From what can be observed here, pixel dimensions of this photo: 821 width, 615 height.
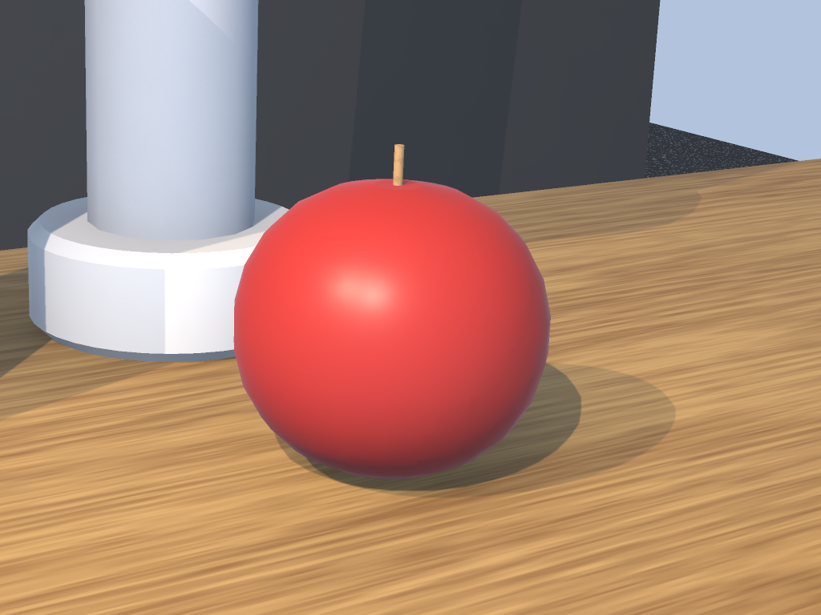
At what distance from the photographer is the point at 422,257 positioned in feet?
1.280

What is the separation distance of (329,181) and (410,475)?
504 millimetres

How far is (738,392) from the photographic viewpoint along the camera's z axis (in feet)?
1.653

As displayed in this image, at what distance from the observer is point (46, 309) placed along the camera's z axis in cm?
51.6

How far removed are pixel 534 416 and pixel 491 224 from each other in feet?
0.285

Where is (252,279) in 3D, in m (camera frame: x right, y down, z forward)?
(-0.039, -0.007, 0.408)

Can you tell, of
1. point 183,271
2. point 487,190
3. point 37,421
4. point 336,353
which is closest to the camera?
point 336,353

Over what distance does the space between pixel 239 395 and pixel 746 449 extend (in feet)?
0.483

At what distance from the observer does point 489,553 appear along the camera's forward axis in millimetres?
386

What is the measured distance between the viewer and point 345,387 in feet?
1.276

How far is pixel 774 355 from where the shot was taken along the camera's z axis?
21.32 inches

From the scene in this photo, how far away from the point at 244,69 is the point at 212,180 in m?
0.036

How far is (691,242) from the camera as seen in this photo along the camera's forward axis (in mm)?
684

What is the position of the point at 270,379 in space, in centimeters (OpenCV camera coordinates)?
(-3.4, 1.8, 40.0)

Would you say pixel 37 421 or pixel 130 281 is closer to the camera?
pixel 37 421

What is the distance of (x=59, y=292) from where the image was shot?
508 millimetres

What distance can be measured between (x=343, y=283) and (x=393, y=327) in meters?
0.016

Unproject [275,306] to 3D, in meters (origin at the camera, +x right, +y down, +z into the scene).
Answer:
(-0.033, 0.000, 0.396)

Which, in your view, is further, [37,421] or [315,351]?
[37,421]

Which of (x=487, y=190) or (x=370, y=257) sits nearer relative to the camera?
(x=370, y=257)

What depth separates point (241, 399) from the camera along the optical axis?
18.85 inches

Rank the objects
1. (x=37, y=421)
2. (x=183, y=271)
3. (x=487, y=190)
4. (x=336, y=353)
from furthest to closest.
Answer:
(x=487, y=190), (x=183, y=271), (x=37, y=421), (x=336, y=353)

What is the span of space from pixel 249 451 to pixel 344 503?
0.042m
